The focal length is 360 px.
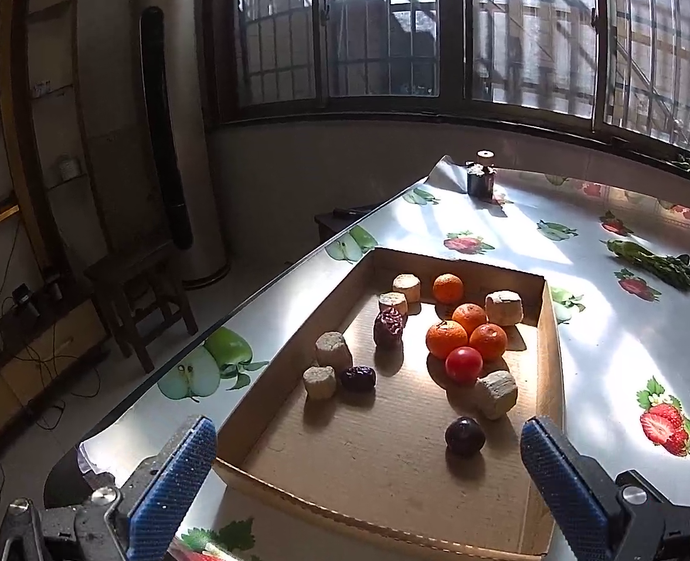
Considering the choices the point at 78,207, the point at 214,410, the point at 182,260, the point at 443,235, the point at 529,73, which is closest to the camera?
the point at 214,410

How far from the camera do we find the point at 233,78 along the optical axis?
6.076ft

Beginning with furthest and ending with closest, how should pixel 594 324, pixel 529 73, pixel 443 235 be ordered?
1. pixel 529 73
2. pixel 443 235
3. pixel 594 324

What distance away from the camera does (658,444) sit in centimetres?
18.4

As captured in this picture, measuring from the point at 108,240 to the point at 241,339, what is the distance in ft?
5.69

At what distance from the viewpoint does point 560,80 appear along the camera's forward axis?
1102 millimetres

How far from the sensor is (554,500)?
7.1cm

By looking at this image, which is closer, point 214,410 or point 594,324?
point 214,410

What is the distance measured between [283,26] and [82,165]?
1276 mm

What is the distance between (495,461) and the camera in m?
0.21

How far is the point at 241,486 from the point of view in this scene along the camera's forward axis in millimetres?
189

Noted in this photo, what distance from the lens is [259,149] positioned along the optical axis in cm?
179.5

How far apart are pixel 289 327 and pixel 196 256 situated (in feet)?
5.72

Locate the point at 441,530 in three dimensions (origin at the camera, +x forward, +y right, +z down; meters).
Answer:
(0.169, 0.055, 0.147)

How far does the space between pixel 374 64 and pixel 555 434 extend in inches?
71.66

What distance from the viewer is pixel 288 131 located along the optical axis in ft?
5.47

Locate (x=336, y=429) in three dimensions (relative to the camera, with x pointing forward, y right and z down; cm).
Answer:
(24.4, -0.7, 10.7)

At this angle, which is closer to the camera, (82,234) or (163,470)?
(163,470)

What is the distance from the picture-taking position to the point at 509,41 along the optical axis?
112.9 cm

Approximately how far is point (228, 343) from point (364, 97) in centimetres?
156.1

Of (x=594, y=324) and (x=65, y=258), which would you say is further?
(x=65, y=258)

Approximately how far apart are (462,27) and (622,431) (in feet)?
5.11

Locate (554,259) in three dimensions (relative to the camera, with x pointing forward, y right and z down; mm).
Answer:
(457, 301, -35)
